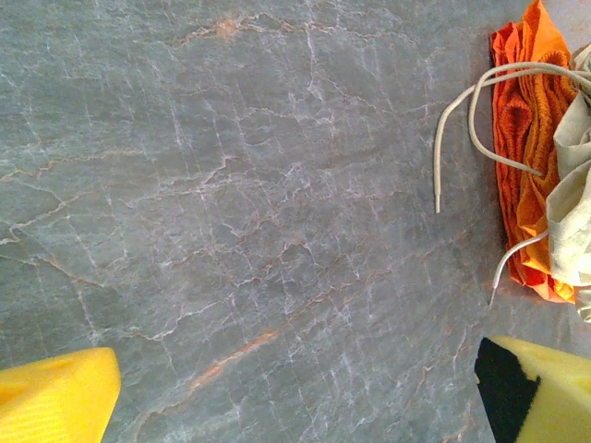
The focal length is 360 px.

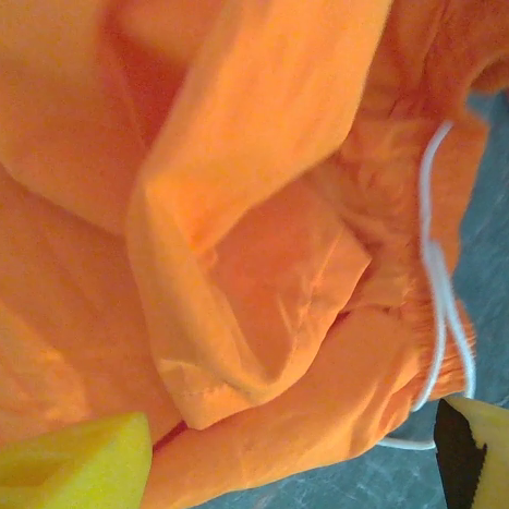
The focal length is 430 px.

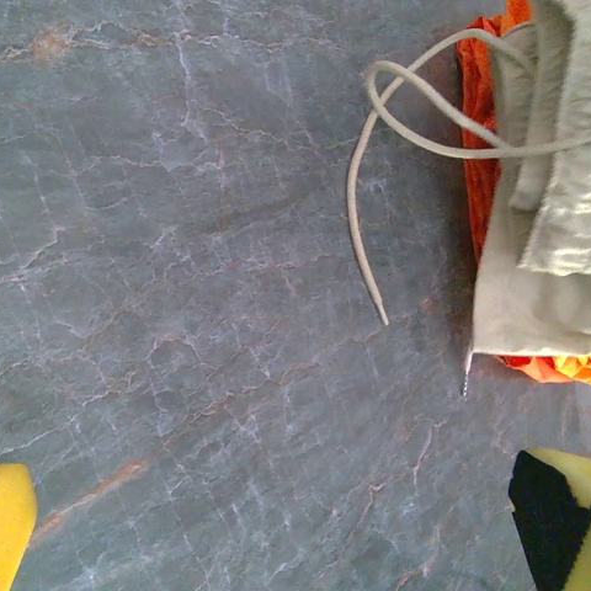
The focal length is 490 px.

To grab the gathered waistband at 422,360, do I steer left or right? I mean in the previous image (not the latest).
right
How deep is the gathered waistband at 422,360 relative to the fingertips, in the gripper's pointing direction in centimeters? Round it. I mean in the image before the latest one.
10 cm
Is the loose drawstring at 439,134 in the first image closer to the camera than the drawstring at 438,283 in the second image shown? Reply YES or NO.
NO
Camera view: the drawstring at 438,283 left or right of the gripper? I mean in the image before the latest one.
right
